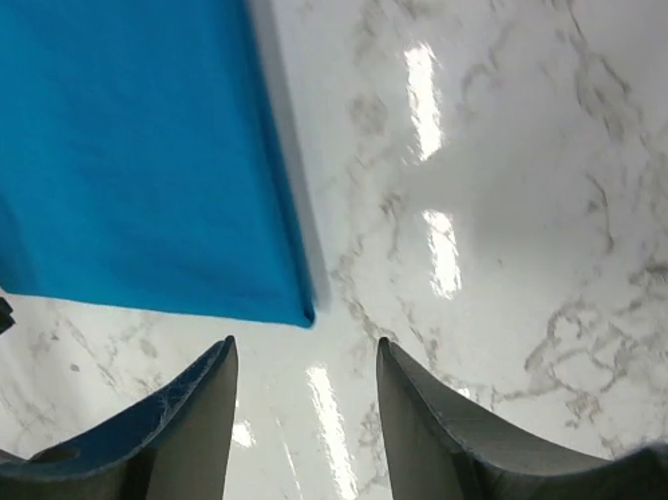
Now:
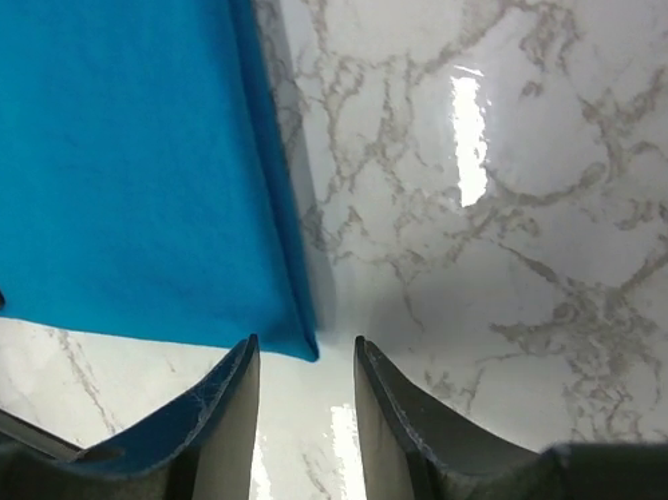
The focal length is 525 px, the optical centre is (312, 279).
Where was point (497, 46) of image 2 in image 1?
[552, 400]
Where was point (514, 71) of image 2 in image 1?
[562, 414]
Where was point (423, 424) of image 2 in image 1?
on the gripper
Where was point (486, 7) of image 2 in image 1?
[546, 382]
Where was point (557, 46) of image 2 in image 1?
[588, 410]
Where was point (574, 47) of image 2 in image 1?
[598, 414]
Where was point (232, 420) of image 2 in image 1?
on the gripper
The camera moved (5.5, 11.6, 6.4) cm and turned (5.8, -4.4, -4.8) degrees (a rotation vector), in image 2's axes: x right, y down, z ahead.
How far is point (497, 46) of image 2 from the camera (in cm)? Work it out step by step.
Match in image 1: (552, 400)
Lens distortion: small
Corrected for the turn = (552, 400) rotated by (-5.8, 4.4, 4.8) degrees = (597, 487)
Parallax in y = 487 - 46 = 441 px
Pixels from centre = 487 - 279 = 208 px
Depth = (focal length * move down - pixels from centre * move ahead) / parallax = (525 * 11.6 - 208 * 6.4) / 441 = (6090 - 1331.2) / 441 = 4758.8 / 441 = 10.8 cm
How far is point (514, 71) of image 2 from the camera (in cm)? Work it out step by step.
Match in image 1: (562, 414)
Lens distortion: small
Corrected for the turn = (562, 414) rotated by (-5.8, 4.4, 4.8) degrees = (608, 503)
Parallax in y = 503 - 71 = 432 px
Pixels from centre = 503 - 279 = 224 px
Depth = (focal length * move down - pixels from centre * move ahead) / parallax = (525 * 11.6 - 224 * 6.4) / 432 = (6090 - 1433.6) / 432 = 4656.4 / 432 = 10.8 cm
